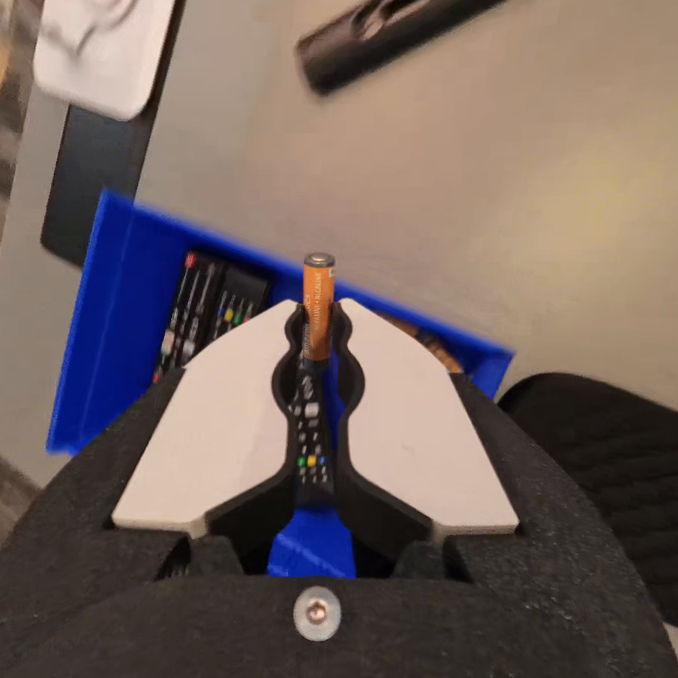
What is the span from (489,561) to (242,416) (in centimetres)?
5.0

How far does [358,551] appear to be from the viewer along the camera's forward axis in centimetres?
31.9

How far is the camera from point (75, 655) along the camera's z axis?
4.5 centimetres

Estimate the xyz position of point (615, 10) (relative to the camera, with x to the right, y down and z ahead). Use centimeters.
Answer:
(17.3, -20.6, 25.7)

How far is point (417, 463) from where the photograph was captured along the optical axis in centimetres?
7.5

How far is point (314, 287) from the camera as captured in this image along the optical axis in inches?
5.16

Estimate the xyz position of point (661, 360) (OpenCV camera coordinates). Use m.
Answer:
(0.207, 0.014, 0.271)

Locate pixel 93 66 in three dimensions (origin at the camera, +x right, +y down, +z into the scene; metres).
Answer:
(-0.247, -0.273, 0.387)

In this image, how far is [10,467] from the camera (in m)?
1.648

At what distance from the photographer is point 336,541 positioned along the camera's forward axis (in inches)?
12.79

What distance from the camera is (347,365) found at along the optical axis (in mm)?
103

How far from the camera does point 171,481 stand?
0.068 metres

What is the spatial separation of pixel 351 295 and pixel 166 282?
0.203 metres

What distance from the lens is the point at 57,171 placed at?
422 millimetres
